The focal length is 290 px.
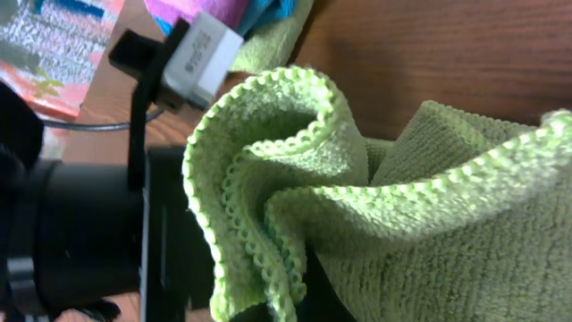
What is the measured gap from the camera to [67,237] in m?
0.096

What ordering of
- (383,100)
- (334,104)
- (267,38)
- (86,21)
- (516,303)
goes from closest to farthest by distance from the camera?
1. (334,104)
2. (516,303)
3. (383,100)
4. (267,38)
5. (86,21)

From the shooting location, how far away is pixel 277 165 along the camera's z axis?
84mm

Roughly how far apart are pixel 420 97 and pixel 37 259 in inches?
7.59

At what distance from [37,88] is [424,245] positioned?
3.479 feet

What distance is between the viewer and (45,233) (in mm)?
94

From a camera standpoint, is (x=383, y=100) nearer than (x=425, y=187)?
No

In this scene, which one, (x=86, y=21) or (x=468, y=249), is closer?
(x=468, y=249)

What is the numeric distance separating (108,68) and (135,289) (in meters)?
0.634

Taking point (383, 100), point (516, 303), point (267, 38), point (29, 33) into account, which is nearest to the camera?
point (516, 303)

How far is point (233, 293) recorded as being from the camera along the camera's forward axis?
67 millimetres

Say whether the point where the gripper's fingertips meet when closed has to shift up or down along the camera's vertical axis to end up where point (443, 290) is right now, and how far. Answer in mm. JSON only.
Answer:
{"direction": "down", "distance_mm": 23}

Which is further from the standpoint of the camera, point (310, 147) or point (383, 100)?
point (383, 100)

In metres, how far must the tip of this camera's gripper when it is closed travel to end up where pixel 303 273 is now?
0.025

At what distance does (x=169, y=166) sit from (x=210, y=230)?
0.033 meters

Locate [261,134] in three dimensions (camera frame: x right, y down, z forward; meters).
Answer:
(-0.007, -0.008, 0.088)

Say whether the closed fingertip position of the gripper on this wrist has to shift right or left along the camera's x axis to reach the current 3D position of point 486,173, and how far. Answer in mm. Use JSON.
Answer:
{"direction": "right", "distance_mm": 54}

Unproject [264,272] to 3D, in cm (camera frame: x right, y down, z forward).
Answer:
(-0.5, 2.7, 6.9)

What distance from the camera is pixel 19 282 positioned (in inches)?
3.67

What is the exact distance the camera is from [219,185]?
0.081 meters

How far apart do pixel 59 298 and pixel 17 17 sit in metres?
0.982

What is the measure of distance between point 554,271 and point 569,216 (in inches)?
0.86

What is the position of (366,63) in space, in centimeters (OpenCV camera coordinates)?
(5.8, -6.7, 20.2)

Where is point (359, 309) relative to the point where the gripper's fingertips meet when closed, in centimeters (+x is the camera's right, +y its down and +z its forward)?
(3.6, 3.5, 4.1)

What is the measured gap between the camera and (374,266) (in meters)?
0.136

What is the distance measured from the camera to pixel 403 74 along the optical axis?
18.3 cm

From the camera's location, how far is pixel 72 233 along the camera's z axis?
0.318 feet
